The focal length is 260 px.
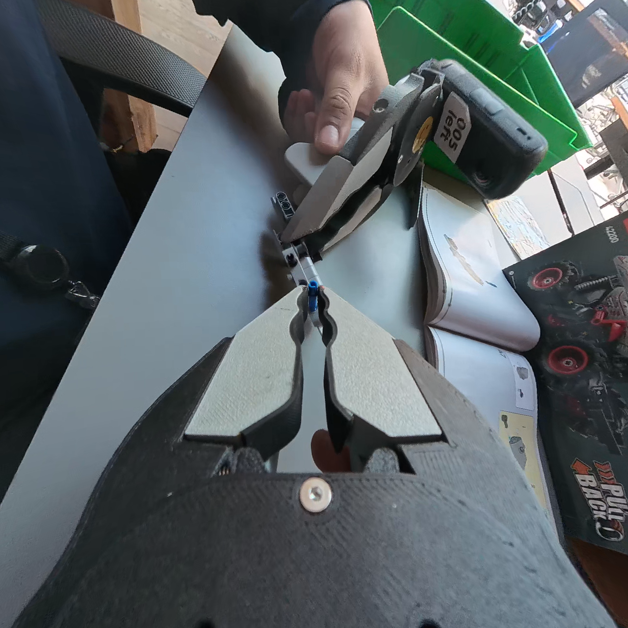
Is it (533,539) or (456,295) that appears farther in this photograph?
(456,295)

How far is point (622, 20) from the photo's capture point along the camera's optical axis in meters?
1.011

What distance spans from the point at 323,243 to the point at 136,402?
0.156m

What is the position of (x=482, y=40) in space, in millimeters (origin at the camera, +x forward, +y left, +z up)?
(365, -234, 379)

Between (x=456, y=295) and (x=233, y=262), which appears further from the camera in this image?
(x=456, y=295)

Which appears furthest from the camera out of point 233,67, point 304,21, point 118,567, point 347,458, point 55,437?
point 233,67

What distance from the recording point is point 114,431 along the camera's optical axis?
131 mm

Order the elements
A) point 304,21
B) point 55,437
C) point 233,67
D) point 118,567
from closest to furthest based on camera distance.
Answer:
point 118,567, point 55,437, point 304,21, point 233,67

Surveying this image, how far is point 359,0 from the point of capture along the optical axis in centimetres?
19.0

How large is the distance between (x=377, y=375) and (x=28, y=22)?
27.6 cm

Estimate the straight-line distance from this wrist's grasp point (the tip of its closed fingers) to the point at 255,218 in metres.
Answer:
0.096

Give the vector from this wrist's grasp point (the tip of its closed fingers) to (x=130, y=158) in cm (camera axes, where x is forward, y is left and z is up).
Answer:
(19.1, 23.9, 18.8)

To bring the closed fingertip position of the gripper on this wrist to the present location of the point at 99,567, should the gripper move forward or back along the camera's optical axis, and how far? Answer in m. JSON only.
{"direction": "back", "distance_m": 0.112}

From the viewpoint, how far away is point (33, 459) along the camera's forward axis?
0.117 metres

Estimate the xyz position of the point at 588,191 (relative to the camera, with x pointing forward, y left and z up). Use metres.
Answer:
(0.583, -0.607, 0.272)

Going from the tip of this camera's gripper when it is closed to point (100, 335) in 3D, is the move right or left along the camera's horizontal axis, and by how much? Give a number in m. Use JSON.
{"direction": "left", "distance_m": 0.115}

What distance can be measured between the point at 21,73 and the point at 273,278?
181mm

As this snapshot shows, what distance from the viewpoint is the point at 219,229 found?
0.634 feet

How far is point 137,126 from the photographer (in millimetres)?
906

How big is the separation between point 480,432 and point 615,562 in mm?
321

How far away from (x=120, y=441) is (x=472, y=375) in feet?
0.834

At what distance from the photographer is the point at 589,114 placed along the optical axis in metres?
4.213

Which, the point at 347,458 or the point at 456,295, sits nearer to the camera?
the point at 347,458

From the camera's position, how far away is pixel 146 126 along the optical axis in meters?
0.977

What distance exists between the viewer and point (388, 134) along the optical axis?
0.173 metres

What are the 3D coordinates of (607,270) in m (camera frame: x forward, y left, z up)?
(0.232, -0.258, 0.039)

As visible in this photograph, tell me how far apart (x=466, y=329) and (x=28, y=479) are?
30.2 cm
